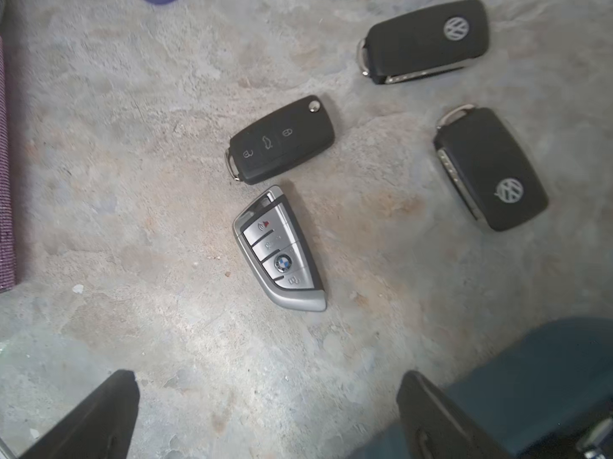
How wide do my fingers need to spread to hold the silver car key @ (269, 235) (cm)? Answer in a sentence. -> Width-wise, the silver car key @ (269, 235) comes in at 3.8 centimetres.
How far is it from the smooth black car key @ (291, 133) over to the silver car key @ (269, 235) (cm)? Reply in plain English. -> Straight-line distance, the smooth black car key @ (291, 133) to the silver car key @ (269, 235): 6.2 centimetres.
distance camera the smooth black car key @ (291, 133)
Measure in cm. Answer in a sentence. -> In camera coordinates, the smooth black car key @ (291, 133) has a depth of 18.0 centimetres.
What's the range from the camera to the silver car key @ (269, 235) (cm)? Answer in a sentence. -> Along the camera's viewing axis, the silver car key @ (269, 235) is 18.3 centimetres out.
